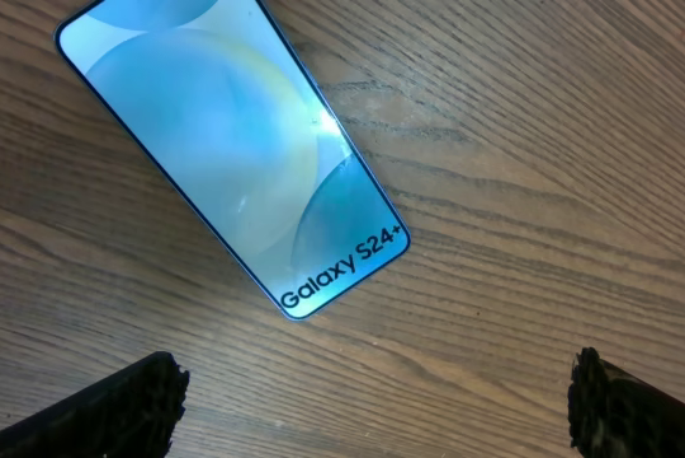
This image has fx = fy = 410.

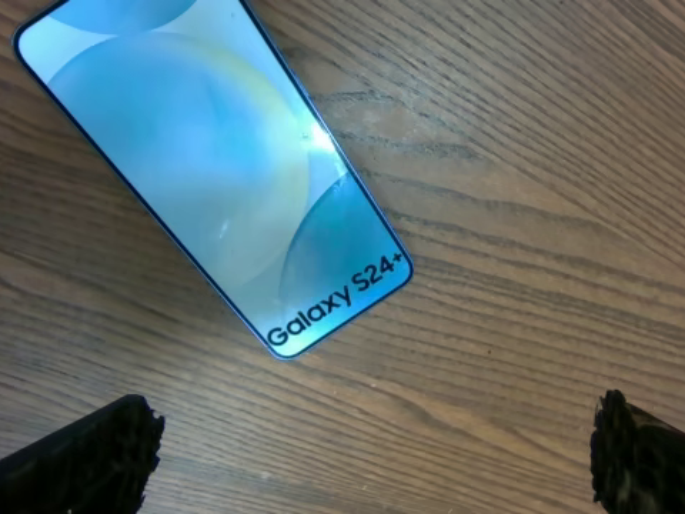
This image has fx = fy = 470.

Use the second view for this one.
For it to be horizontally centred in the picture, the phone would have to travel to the right.
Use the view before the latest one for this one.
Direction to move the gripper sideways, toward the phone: left.
